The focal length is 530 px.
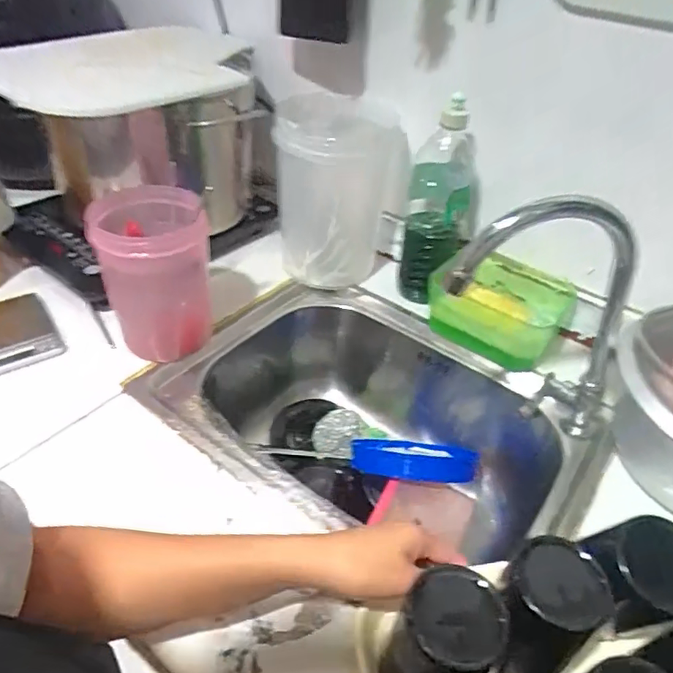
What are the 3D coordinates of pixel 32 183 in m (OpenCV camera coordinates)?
(-0.482, -0.243, 0.840)

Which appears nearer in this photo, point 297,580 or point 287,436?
point 297,580

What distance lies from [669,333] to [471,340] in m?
0.214

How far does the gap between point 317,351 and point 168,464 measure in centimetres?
42.2

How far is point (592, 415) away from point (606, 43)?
1.553ft

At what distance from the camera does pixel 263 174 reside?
926 millimetres

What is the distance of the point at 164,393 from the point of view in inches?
24.11

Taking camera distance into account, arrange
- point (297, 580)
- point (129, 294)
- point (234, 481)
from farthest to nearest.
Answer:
point (129, 294) → point (234, 481) → point (297, 580)

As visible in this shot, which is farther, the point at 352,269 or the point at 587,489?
the point at 352,269

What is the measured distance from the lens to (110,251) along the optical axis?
1.748ft

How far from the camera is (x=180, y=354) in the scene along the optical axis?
648 millimetres

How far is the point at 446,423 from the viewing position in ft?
2.612

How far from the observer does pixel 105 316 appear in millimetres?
686

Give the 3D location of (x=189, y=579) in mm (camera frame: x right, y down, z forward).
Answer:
(-102, 169, 368)

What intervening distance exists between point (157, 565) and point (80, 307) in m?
0.445

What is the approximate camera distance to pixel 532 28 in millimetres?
623

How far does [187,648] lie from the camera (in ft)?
1.330

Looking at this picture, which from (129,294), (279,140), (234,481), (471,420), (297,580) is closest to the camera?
(297,580)

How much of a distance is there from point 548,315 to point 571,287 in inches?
1.90

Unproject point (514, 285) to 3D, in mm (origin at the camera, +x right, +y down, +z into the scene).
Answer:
(242, -69, 721)

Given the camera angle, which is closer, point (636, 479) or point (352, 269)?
point (636, 479)

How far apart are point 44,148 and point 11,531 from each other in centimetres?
68.0

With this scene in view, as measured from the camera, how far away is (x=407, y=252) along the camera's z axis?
72.6 cm
